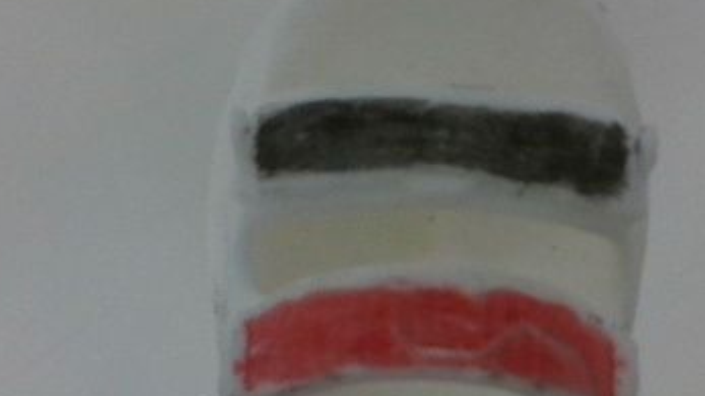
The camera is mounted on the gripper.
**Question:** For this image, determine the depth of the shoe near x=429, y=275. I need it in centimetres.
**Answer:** 9.1 cm.

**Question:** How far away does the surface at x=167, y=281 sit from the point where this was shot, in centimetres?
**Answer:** 21.9 cm.

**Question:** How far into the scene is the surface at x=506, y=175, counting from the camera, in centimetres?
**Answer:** 9.6 cm.

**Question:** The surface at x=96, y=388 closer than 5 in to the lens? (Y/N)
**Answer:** N.

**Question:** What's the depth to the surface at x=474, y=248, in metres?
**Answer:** 0.095 m.

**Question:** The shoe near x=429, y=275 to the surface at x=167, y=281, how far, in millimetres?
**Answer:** 138 mm.

